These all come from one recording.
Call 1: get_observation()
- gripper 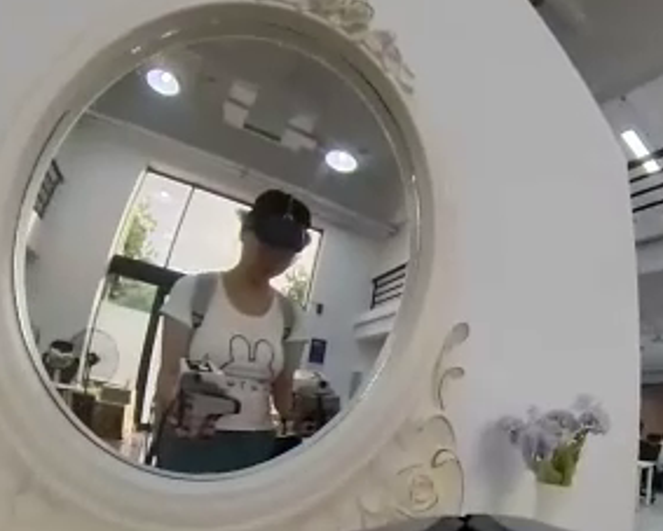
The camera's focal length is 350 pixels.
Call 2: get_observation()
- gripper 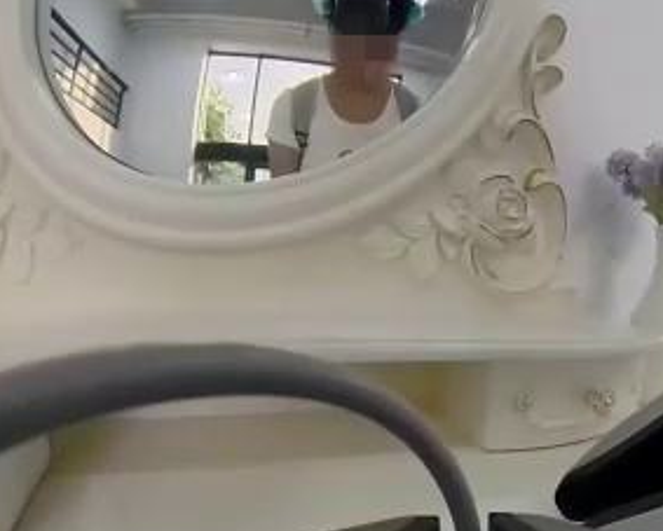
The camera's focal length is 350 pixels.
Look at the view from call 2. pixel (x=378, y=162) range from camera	293 mm
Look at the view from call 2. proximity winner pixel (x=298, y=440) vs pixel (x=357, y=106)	pixel (x=298, y=440)
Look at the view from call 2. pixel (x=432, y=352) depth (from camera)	189 mm
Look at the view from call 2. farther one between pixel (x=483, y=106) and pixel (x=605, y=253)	pixel (x=605, y=253)
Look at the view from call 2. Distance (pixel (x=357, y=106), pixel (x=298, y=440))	288 mm
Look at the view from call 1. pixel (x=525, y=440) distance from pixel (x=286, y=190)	468 mm
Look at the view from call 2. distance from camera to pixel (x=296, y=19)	329 mm
